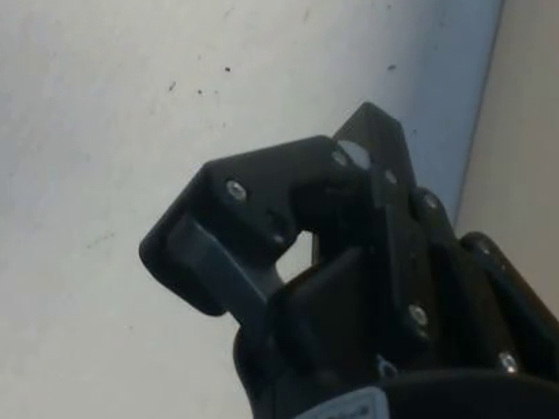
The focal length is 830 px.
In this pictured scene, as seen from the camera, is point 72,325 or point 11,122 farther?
point 72,325

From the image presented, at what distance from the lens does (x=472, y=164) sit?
0.466m

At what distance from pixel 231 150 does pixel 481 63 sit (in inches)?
5.67

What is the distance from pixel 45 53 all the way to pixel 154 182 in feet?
0.259

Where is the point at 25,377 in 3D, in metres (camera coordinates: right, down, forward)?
(-0.131, 0.086, 0.421)

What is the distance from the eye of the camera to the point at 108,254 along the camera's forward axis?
41.4cm

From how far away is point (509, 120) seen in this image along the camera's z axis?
42.9 centimetres

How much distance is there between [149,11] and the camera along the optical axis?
38.0 centimetres

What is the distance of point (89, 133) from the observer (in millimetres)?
389

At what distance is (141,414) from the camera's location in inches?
17.90

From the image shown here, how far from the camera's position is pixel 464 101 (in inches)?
17.95

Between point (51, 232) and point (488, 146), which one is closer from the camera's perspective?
point (51, 232)

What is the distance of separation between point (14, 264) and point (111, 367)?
80mm

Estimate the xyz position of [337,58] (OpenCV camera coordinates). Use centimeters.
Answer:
(2.9, -7.5, 42.1)

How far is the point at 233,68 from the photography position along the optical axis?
1.322ft

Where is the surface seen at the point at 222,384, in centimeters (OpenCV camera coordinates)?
(-3.2, 10.0, 46.8)

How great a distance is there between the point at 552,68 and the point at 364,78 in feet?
0.295

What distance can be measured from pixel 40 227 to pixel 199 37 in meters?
0.117

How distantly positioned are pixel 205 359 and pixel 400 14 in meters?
0.209

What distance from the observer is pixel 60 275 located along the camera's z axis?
408 mm
